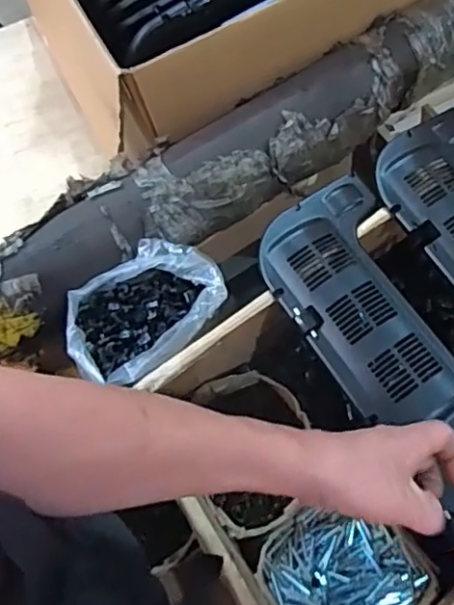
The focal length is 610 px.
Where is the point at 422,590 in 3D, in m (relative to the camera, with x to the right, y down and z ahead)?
(0.209, 0.299, 0.675)

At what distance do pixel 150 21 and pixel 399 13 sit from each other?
1.099 feet

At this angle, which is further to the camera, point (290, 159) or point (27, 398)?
point (290, 159)

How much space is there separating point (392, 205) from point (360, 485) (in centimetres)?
33.4

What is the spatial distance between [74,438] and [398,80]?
0.604 m

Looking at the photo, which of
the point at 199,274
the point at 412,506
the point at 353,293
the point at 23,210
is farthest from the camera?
the point at 23,210

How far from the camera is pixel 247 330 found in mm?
689

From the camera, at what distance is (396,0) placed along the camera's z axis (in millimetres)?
767

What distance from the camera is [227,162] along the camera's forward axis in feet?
2.345

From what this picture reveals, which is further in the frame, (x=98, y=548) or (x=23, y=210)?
(x=23, y=210)

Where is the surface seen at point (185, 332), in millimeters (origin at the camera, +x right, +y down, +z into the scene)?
(-43, 30, 684)

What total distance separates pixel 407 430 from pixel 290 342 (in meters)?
0.287

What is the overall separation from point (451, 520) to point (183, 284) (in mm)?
377

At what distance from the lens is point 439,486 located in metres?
0.539

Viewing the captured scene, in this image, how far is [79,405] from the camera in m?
0.440

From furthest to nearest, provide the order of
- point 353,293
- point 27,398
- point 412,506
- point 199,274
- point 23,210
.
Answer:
point 23,210, point 199,274, point 353,293, point 412,506, point 27,398

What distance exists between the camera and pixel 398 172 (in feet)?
2.251

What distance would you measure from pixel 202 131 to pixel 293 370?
12.85 inches

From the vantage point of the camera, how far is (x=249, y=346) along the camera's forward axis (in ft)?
2.406

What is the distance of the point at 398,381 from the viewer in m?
0.604

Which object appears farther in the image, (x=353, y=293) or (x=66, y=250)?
(x=66, y=250)

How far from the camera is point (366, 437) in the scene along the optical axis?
506mm

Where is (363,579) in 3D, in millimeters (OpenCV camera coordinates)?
(150, 292, 692)
